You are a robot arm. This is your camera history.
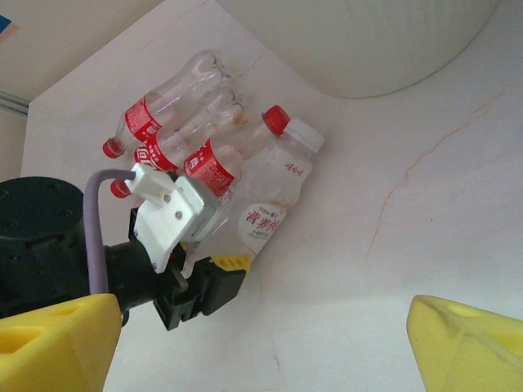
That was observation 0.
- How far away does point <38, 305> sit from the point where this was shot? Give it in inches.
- about 8.1 inches
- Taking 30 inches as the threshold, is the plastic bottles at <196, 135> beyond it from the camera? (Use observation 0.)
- no
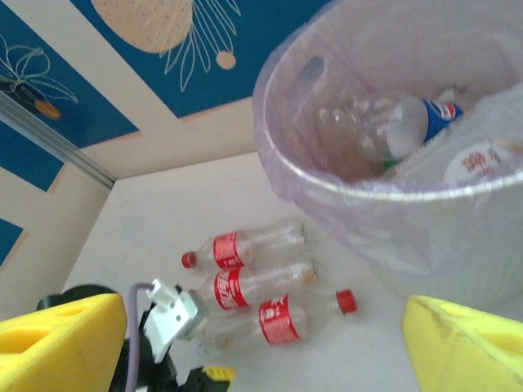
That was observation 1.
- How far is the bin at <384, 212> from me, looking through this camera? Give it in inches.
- about 7.4 inches
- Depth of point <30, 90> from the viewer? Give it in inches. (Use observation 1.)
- about 28.6 inches
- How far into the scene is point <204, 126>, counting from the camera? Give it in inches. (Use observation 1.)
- about 28.4 inches
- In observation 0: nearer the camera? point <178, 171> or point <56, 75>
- point <178, 171>
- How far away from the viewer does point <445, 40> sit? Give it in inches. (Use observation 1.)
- about 13.5 inches
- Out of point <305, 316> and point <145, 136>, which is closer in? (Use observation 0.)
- point <305, 316>
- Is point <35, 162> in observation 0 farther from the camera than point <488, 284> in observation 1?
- yes
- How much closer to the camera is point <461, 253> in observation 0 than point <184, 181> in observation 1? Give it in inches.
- 21.1 inches
